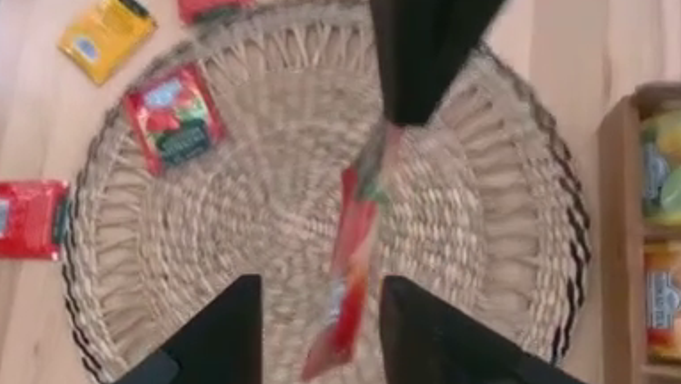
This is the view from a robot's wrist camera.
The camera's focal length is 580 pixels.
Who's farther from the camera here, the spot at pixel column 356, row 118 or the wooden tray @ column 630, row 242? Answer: spot at pixel column 356, row 118
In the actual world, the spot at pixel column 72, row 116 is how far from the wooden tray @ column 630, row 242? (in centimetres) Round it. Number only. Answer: 42
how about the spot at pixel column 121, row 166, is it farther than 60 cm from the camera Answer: nope
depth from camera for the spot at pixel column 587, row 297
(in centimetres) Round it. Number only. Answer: 38
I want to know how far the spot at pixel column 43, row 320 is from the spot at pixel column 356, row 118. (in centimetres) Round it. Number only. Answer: 29
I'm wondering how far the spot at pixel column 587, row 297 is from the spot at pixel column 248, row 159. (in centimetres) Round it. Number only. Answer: 25
